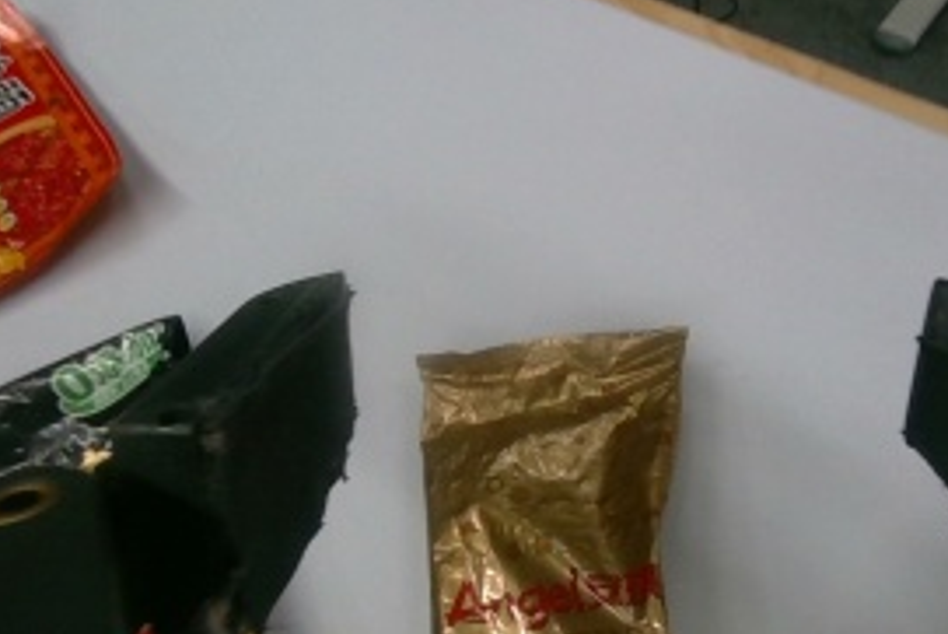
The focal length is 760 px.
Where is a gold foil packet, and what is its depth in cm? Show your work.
Location: (547, 411)
Edge pixels: (431, 527), (659, 518)
Apparent span = √((659 - 431)² + (527 - 518)²) = 228 px
Physical span ≈ 7.0 cm
Distance = focal length · physical span / apparent span = 760 · 7.0 / 228 = 23.3 cm
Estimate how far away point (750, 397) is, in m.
0.28
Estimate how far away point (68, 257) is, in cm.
32.6
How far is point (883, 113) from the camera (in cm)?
35.6
